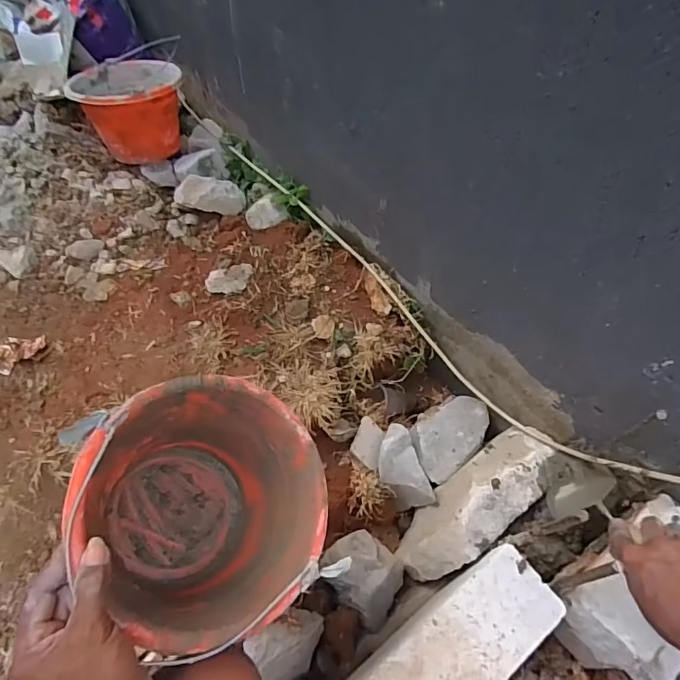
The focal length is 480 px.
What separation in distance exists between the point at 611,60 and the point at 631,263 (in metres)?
0.201

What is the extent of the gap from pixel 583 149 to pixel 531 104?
72 millimetres

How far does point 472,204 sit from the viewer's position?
2.108 ft

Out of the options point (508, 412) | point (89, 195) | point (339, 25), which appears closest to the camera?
point (339, 25)

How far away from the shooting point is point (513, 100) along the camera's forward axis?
510 mm

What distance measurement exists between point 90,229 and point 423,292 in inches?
29.59

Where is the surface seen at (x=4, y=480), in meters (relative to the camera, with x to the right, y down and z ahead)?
(-0.552, 0.231, 0.784)

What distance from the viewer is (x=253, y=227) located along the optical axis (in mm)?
1060

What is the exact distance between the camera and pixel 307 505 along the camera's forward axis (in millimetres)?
520

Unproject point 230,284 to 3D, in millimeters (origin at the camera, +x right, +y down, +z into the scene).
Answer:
(-223, -113, 970)

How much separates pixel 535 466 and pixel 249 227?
746 mm

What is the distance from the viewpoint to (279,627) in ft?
2.227

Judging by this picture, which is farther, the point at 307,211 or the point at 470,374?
the point at 307,211

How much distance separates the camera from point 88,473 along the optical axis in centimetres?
40.8

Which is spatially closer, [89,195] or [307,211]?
[307,211]

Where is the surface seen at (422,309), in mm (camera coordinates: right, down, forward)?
(156, -59, 902)

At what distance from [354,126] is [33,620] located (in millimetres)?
731

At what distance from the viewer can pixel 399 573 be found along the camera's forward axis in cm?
77.8

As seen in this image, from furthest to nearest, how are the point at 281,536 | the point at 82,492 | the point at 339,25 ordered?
the point at 339,25 → the point at 281,536 → the point at 82,492

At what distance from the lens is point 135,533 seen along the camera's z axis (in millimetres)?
546

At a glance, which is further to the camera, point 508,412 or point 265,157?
point 265,157

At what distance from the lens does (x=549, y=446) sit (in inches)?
29.90

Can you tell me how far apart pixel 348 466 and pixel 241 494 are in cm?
29.2
